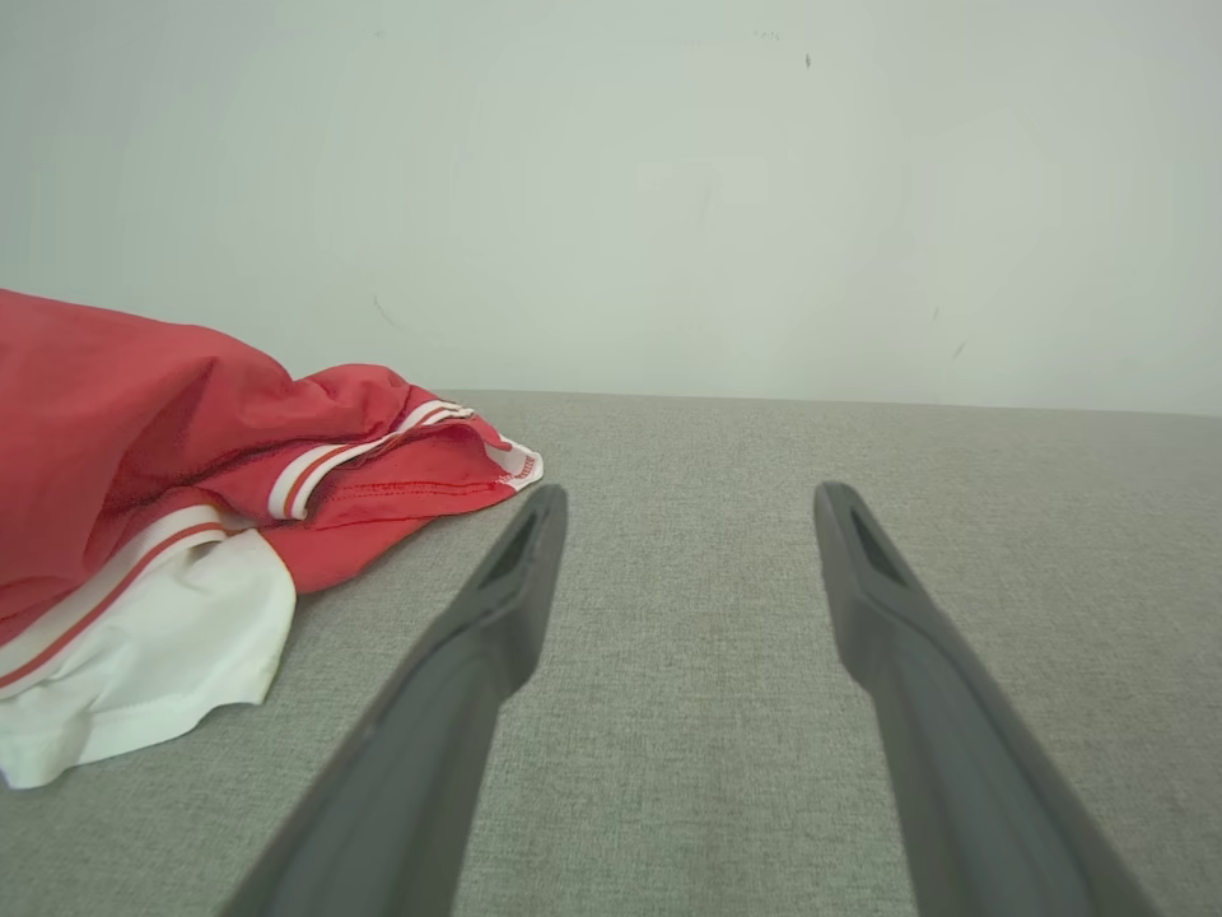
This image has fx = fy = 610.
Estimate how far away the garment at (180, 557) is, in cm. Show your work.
True span ≈ 16.3 cm
Opposite edges: (156, 741), (211, 331)
Apparent span = √((211 − 156)² + (741 − 331)²) = 414 px
Depth = focal length × true span / apparent span = 610 × 16.3 / 414 = 24.0 cm
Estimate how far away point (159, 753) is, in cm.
20.9
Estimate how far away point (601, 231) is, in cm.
59.0
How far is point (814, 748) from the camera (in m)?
0.216
